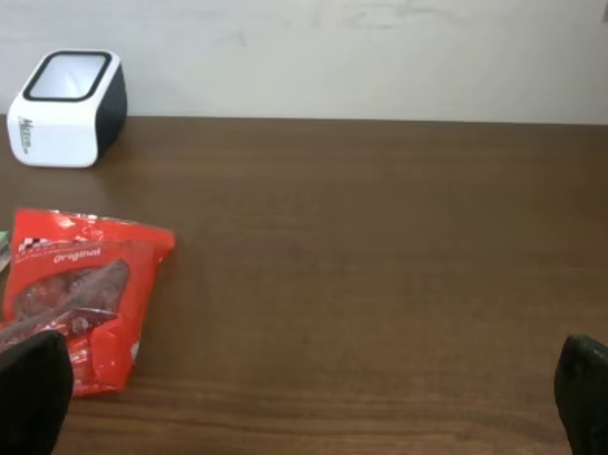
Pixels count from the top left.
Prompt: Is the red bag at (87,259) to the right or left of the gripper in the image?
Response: left

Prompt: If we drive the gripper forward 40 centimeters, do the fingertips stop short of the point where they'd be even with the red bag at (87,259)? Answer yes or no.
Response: No.

